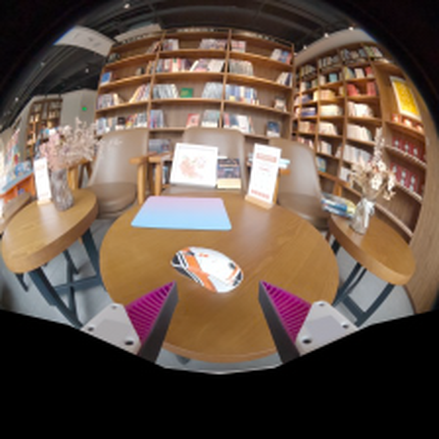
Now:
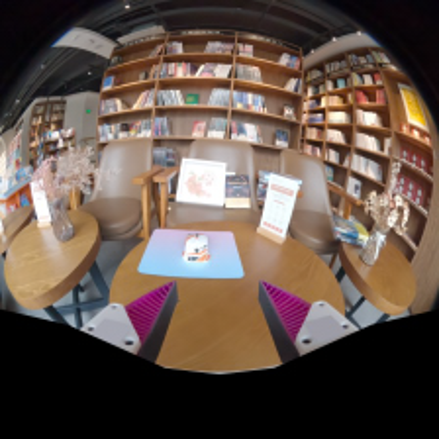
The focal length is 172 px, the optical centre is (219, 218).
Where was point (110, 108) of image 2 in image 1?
[108, 102]
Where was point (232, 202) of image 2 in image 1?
[223, 183]
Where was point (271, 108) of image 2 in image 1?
[263, 101]
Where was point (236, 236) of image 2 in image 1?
[225, 201]
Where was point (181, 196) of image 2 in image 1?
[175, 178]
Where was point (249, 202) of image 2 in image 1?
[240, 183]
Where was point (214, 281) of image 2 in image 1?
[203, 232]
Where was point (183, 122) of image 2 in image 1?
[177, 115]
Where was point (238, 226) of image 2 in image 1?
[227, 195]
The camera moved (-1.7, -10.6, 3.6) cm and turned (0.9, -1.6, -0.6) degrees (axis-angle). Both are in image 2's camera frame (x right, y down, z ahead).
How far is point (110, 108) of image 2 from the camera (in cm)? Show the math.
Match in image 1: (108, 102)
Lens distortion: too large to triangulate
Depth: about 146.5 cm
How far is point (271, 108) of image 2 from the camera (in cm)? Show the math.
Match in image 1: (263, 101)
Lens distortion: too large to triangulate
Depth: about 181.9 cm
